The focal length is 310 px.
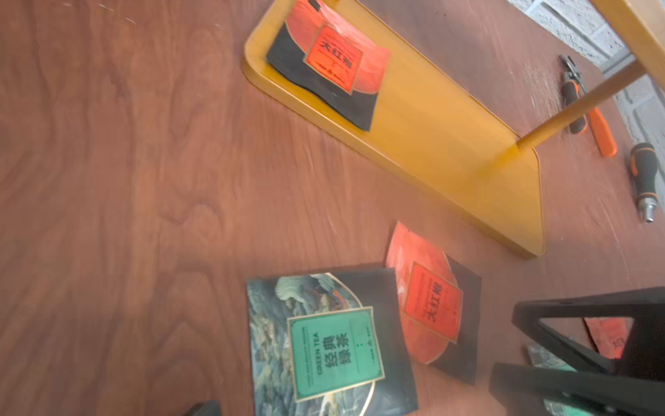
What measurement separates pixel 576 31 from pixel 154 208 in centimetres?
77.8

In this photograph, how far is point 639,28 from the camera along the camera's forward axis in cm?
15.4

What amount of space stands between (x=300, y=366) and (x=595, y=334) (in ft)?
0.99

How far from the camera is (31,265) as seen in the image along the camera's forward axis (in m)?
0.14

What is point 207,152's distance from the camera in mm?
186

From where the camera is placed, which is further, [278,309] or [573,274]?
[573,274]

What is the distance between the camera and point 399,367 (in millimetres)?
176

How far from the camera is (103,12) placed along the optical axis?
0.19 meters

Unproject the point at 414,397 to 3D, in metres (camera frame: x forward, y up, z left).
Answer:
(0.174, -0.108, -0.050)

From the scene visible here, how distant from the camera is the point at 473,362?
0.20m

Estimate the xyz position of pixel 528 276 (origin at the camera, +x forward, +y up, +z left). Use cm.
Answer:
(26.1, -6.0, -18.1)

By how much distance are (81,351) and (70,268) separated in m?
0.03

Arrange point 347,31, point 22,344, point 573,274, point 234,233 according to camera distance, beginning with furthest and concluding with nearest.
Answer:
point 573,274, point 347,31, point 234,233, point 22,344

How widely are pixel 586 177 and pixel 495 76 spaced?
187mm

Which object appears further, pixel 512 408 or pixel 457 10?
pixel 457 10

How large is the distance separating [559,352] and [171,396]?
0.19 m

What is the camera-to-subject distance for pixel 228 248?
0.17m

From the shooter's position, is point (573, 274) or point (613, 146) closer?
point (573, 274)

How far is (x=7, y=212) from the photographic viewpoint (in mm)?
141

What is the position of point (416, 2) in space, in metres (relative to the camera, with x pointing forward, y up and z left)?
(0.356, 0.213, -0.096)

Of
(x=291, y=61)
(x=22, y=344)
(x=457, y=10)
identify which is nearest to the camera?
(x=22, y=344)

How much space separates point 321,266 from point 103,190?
0.11m

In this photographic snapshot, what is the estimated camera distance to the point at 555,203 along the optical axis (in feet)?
1.08
